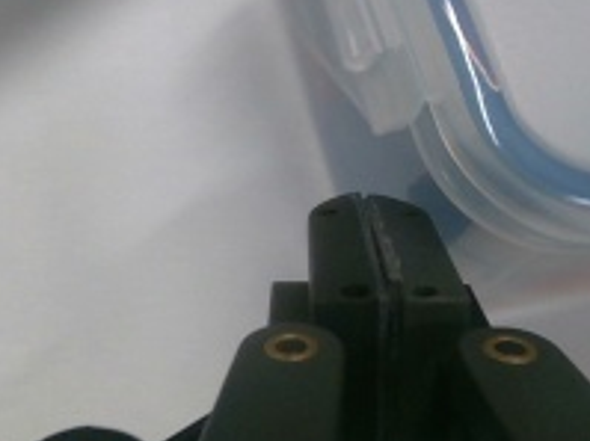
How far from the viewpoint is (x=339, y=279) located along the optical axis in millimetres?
92

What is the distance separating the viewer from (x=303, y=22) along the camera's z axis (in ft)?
0.540

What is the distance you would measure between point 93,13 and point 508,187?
0.103 metres

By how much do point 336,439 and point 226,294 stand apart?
7.0cm

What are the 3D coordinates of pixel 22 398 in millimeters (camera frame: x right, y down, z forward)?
(-50, 33, 118)

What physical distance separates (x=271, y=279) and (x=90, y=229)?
0.125ft

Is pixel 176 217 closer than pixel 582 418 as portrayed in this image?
No

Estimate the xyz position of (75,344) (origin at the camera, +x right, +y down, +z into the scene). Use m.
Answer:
(-0.042, 0.024, 0.123)

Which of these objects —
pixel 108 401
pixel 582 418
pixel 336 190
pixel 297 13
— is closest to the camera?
pixel 582 418

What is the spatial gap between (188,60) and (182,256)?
0.161 feet

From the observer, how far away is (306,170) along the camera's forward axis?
146 mm

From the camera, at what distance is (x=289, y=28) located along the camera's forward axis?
163 millimetres

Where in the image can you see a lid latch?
(366, 51)

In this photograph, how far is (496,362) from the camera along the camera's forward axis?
0.244 feet

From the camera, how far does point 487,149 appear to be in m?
0.127

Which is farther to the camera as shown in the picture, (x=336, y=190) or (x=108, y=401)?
(x=336, y=190)

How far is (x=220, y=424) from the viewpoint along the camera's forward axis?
6.5cm

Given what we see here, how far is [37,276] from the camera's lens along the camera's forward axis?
127 millimetres
